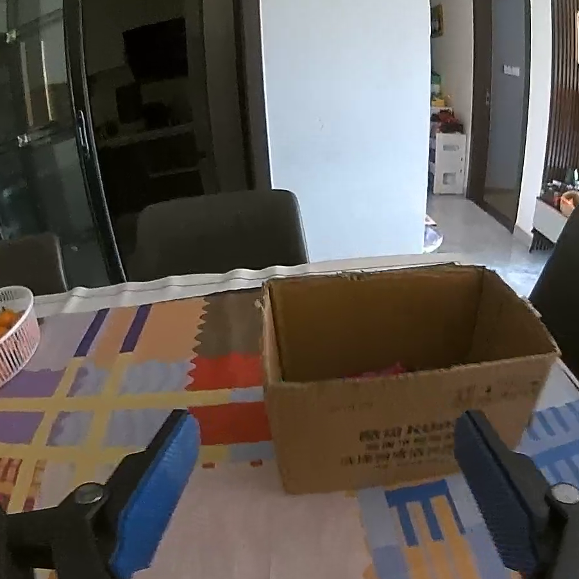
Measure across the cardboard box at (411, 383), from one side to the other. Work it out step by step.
True span ≈ 20.3 cm
Edges: (403, 269), (419, 478)
Apparent span = √((419 − 403)² + (478 − 269)²) = 210 px
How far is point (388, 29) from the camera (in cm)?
111.1
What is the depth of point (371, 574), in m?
0.271
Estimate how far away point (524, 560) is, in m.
0.066
